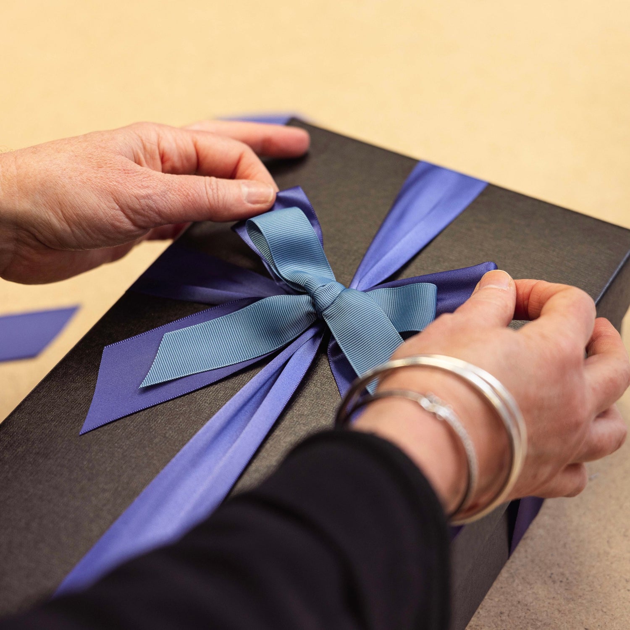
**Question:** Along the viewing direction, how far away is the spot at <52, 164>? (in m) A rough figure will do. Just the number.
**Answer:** 0.50

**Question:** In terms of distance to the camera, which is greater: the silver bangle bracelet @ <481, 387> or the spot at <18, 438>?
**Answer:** spot at <18, 438>

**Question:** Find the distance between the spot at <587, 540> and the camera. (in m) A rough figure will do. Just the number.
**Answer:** 0.50

